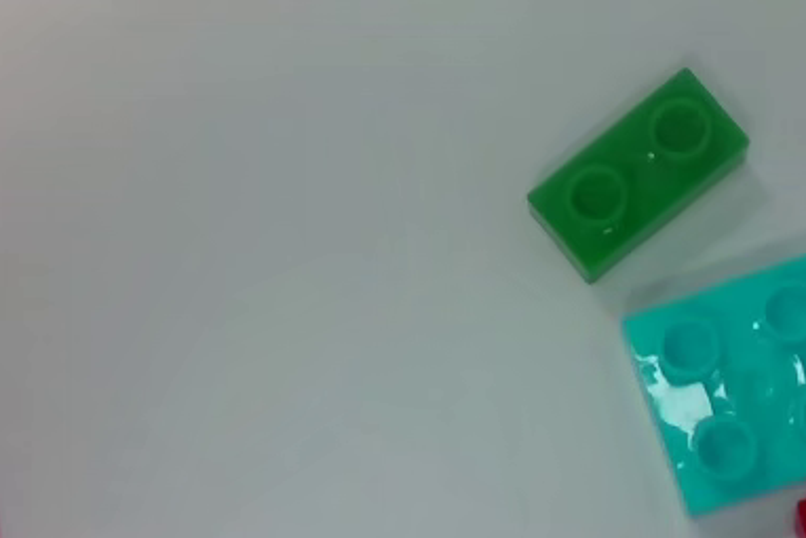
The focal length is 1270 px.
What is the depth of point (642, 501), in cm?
19.5
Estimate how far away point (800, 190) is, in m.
0.199
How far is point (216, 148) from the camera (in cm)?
20.7
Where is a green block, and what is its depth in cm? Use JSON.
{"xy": [661, 155], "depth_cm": 19.2}
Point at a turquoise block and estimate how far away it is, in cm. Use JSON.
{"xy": [752, 374], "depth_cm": 18.7}
